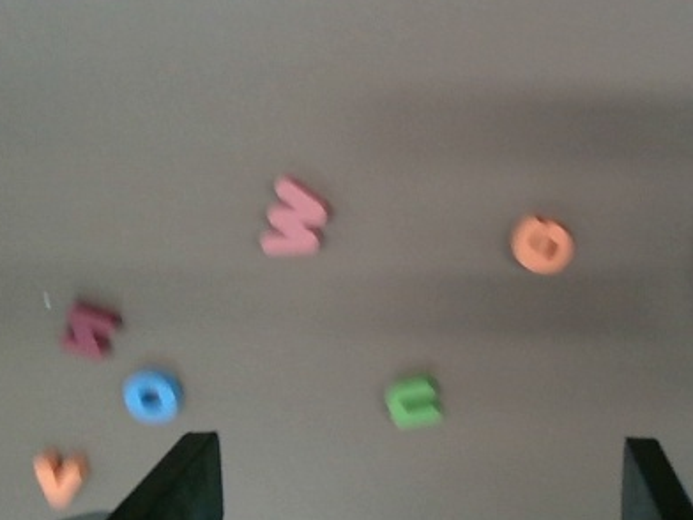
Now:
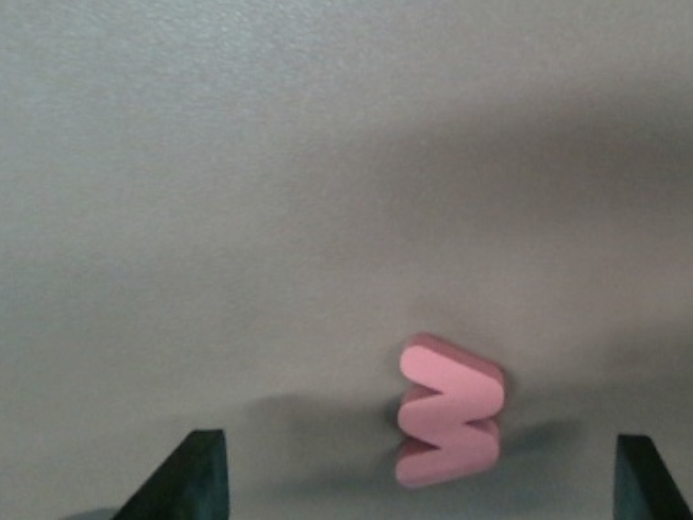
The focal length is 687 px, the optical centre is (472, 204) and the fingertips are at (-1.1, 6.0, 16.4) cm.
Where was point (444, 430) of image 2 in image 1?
[291, 228]
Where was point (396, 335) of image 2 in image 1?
[276, 172]
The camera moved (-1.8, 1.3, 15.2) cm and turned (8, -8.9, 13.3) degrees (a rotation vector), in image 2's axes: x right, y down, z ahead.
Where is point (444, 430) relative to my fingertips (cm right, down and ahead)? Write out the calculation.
Same point in image 1: (291, 228)
Lens distortion: small
Corrected for the turn = (291, 228) rotated by (-8, 8.9, -13.3) degrees = (420, 351)
Disparity in y = 351 - 430 = -79 px
Pixels from centre = 351 - 204 = 147 px
Depth = (focal length × move down - pixels from centre × move ahead) / disparity = (687 × 1.3 - 147 × 15.2) / (-79) = (893.1 - 2234.4) / (-79) = -1341.3 / (-79) = 17.0 cm
Right of the camera = (x - centre x) × depth / focal length = (444 - 472) × 17.0 / 687 = -0.7 cm
Down from the camera = (y - centre y) × depth / focal length = (430 - 204) × 17.0 / 687 = 5.6 cm
Offset = (right, down, depth) - fingertips = (-0.7, 5.6, 17.0) - (-1.1, 6.0, 16.4) = (0.4, -0.4, 0.6) cm
Between the fingers? maybe
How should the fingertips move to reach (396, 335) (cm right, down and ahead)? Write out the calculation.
Same point in image 1: (276, 172)
Lens distortion: small
Corrected for the turn = (276, 172) rotated by (-8, 8.9, -13.3) degrees = (395, 300)
Disparity in y = 300 - 335 = -35 px
Pixels from centre = 300 - 204 = 96 px
Depth = (focal length × move down - pixels from centre × move ahead) / disparity = (687 × 1.3 - 96 × 15.2) / (-35) = (893.1 - 1459.2) / (-35) = -566.1 / (-35) = 16.2 cm
Right of the camera = (x - centre x) × depth / focal length = (396 - 472) × 16.2 / 687 = -1.8 cm
Down from the camera = (y - centre y) × depth / focal length = (335 - 204) × 16.2 / 687 = 3.1 cm
Offset = (right, down, depth) - fingertips = (-1.8, 3.1, 16.2) - (-1.1, 6.0, 16.4) = (-0.7, -2.9, -0.2) cm
Between the fingers? no
